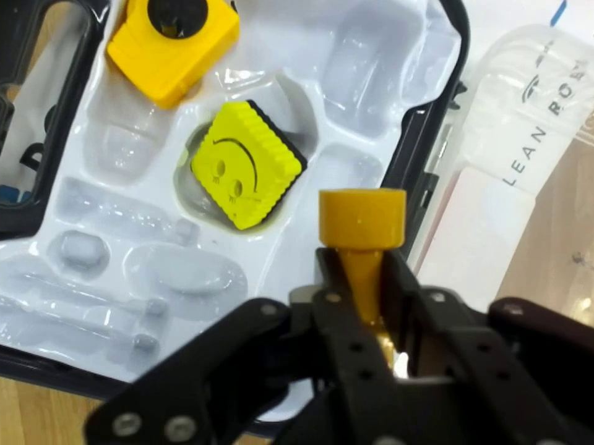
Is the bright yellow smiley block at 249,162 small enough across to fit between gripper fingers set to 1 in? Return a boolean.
False
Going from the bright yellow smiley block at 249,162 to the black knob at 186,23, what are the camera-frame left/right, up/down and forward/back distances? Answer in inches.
1.2 in left, 2.7 in up, 0.1 in back.
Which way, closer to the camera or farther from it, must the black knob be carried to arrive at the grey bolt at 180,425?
Closer.
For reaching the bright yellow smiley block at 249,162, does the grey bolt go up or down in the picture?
Up.
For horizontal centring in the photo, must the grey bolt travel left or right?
Right.
